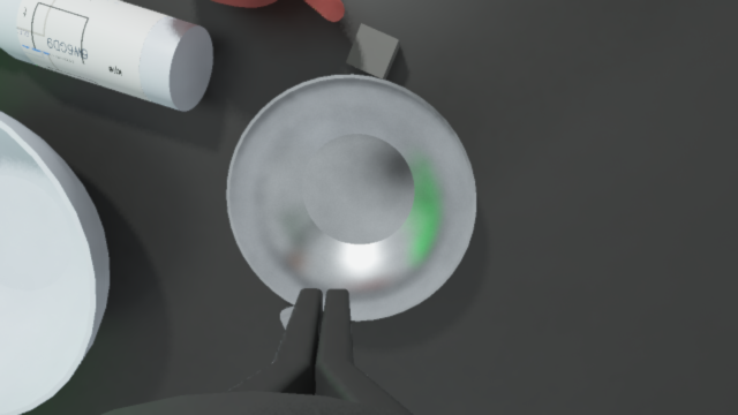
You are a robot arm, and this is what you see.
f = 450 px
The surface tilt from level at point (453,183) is 52°.
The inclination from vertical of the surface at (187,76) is 0°.
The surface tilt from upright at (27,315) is 59°.
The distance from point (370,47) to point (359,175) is 3 inches.
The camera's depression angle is 76°.
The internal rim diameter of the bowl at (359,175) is 5 inches.
